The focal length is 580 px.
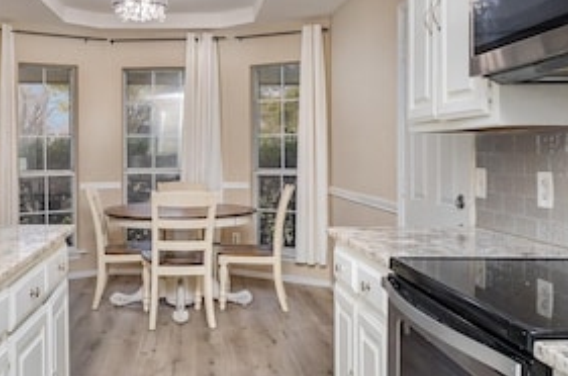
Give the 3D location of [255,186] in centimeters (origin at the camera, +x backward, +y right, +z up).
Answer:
(-545, -29, 2)

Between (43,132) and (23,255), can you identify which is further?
(43,132)

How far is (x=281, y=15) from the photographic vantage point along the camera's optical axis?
485cm

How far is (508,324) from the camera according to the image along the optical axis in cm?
117

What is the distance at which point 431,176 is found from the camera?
3078mm

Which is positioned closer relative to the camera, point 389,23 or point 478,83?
point 478,83

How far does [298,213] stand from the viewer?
5.12m

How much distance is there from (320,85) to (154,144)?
1654 mm

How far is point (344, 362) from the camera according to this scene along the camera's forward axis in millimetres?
2308

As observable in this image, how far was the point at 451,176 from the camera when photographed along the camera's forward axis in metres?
2.83

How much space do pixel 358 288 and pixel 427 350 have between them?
61cm

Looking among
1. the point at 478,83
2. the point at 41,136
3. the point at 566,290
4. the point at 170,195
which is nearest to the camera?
the point at 566,290

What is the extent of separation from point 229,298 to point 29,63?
2.66m

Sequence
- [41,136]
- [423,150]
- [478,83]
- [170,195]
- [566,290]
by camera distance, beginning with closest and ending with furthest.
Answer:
[566,290]
[478,83]
[423,150]
[170,195]
[41,136]

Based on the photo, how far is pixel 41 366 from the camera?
1902mm

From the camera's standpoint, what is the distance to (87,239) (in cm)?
519

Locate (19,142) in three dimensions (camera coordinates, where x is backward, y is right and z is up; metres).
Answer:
(-4.78, -2.32, 0.40)

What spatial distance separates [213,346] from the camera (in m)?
3.58

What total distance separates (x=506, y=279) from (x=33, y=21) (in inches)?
169

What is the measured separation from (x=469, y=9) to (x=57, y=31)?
4.02 metres

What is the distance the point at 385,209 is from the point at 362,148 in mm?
604

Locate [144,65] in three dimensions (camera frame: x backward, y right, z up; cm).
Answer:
(-526, -132, 114)

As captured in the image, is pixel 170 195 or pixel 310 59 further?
pixel 310 59
